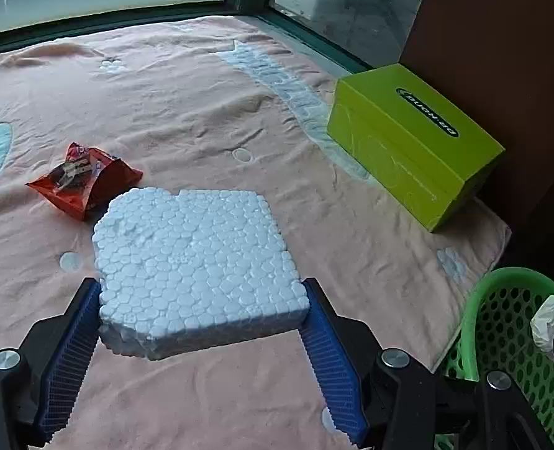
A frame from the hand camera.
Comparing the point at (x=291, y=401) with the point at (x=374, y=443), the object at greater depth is the point at (x=291, y=401).
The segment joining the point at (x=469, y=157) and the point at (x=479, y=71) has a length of 14.8 centimeters.
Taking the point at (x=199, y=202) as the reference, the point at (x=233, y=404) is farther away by 12.6 centimeters.
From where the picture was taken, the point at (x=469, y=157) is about 40.9 centimeters away.
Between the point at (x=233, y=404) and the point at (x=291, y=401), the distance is 4.4 centimeters.
